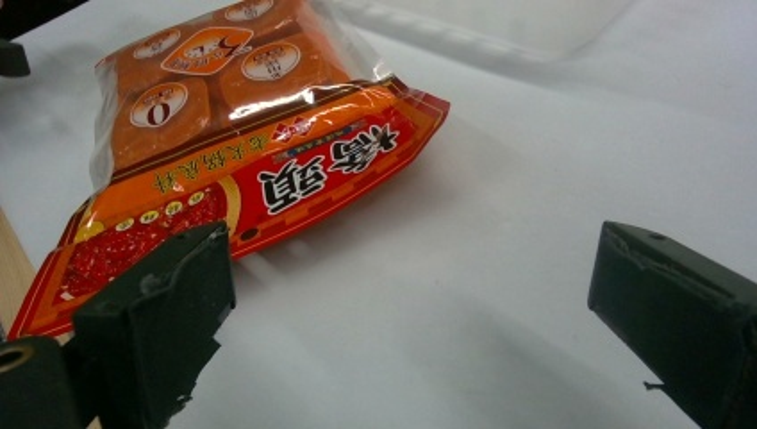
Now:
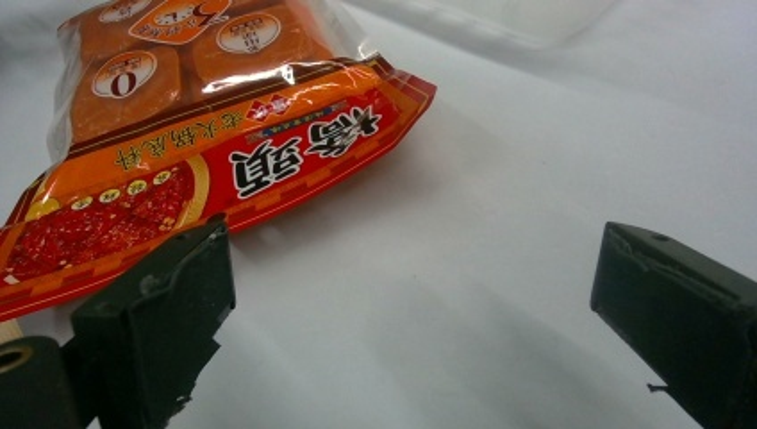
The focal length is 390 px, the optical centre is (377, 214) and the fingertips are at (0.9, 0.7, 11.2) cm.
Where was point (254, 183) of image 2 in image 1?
[283, 199]
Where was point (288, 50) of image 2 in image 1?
[308, 76]
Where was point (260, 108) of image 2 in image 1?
[284, 130]
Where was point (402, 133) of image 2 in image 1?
[419, 147]
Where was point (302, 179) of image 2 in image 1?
[327, 194]
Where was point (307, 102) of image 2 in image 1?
[328, 123]
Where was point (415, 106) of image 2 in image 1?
[430, 122]
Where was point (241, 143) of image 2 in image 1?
[268, 164]
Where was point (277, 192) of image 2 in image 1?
[304, 207]
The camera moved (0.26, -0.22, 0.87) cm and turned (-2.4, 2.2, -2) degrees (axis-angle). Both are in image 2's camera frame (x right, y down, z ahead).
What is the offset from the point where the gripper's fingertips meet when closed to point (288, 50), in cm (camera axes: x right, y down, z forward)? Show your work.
In image 1: (308, 76)
Lens distortion: small
Corrected for the turn = (308, 76) rotated by (2.4, -2.2, 2) degrees = (296, 54)
Shift in x = 296 - 288 = 8 px, too small to triangulate
Depth by eye ~ 19.2 cm
Right of the camera = (x - centre x) * depth / focal length = (288 - 377) * 19.2 / 390 = -4.4 cm
Down from the camera = (y - centre y) * depth / focal length = (50 - 214) * 19.2 / 390 = -8.1 cm
From the fingertips = (right, down, depth) - fingertips = (-4.4, -8.1, 19.2) - (0.9, 0.7, 11.2) = (-5.3, -8.8, 8.0) cm
Between the fingers? no
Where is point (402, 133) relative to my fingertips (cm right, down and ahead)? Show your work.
In image 1: (419, 147)
Lens distortion: small
Corrected for the turn = (419, 147) rotated by (2.4, -2.2, 2) degrees = (407, 132)
Shift in x = 407 - 402 = 5 px, too small to triangulate
Depth by eye ~ 16.1 cm
Right of the camera = (x - centre x) * depth / focal length = (402 - 377) * 16.1 / 390 = 1.0 cm
Down from the camera = (y - centre y) * depth / focal length = (133 - 214) * 16.1 / 390 = -3.3 cm
From the fingertips = (right, down, depth) - fingertips = (1.0, -3.3, 16.1) - (0.9, 0.7, 11.2) = (0.1, -4.0, 4.9) cm
Between the fingers? no
